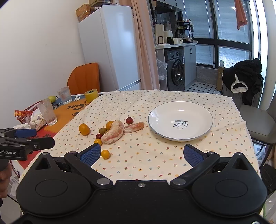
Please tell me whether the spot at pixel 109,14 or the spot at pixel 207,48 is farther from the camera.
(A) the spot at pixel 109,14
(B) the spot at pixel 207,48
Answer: (B)
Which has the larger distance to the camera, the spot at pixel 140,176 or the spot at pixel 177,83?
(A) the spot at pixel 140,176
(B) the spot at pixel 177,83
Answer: (B)
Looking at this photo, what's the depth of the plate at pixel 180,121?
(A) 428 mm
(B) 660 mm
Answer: (A)
